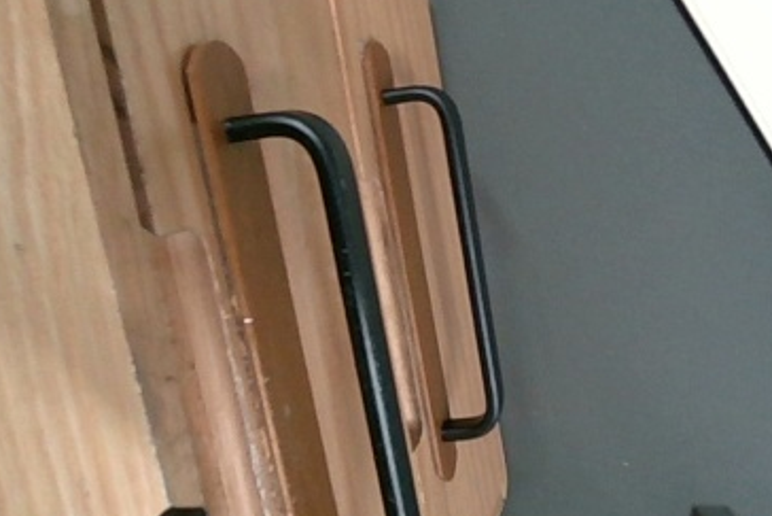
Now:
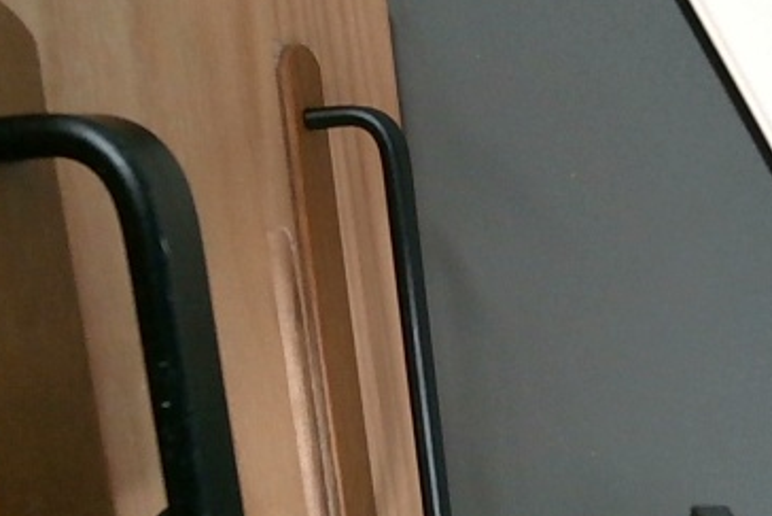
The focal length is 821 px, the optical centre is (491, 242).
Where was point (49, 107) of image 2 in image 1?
[254, 106]
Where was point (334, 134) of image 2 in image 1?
[402, 108]
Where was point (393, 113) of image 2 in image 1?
[442, 87]
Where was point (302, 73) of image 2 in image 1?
[378, 63]
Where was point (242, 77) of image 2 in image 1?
[341, 72]
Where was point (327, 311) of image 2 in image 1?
[404, 238]
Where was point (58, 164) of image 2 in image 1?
[264, 141]
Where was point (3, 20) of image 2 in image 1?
[230, 56]
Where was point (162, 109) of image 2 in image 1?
[301, 100]
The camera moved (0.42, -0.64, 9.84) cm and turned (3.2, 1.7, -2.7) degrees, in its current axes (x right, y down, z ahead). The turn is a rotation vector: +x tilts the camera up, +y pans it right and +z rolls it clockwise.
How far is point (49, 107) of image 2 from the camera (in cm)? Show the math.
Match in image 1: (254, 106)
Lens distortion: small
Without the rotation = (254, 106) rotated by (-3.2, -1.7, 2.7) degrees = (235, 140)
Parallax in x = 235 - 49 = 186 px
Pixels from centre = 235 - 491 = -256 px
Depth = (focal length · move right - pixels from centre · move ahead) / parallax = (821 · 0.42 - (-256) · 9.84) / 186 = (344.82 - (-2519.04)) / 186 = 2863.86 / 186 = 15.4 cm
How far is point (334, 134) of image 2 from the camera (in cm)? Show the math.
Match in image 1: (402, 108)
Lens distortion: small
Without the rotation = (402, 108) rotated by (-3.2, -1.7, 2.7) degrees = (383, 150)
Parallax in x = 383 - 334 = 49 px
Pixels from centre = 383 - 491 = -108 px
Depth = (focal length · move right - pixels from centre · move ahead) / parallax = (821 · 0.42 - (-108) · 9.84) / 49 = (344.82 - (-1062.72)) / 49 = 1407.54 / 49 = 28.7 cm
